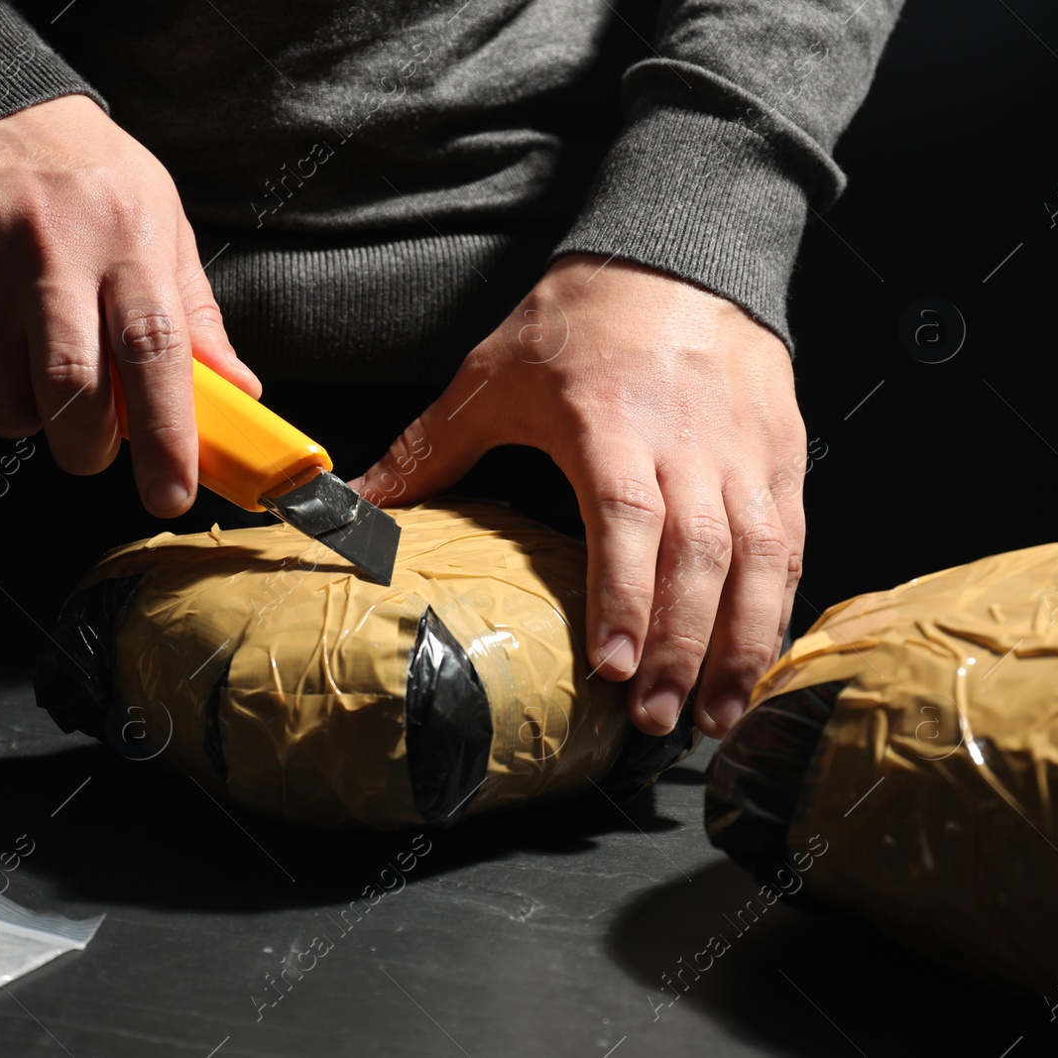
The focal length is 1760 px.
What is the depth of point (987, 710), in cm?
56.5
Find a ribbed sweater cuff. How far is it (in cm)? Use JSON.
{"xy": [699, 209], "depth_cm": 77.8}
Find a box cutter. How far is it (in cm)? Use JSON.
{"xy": [281, 475], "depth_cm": 68.0}
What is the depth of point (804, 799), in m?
0.588
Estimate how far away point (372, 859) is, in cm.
66.4
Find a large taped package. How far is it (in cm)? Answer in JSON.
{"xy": [353, 673], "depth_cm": 64.2}
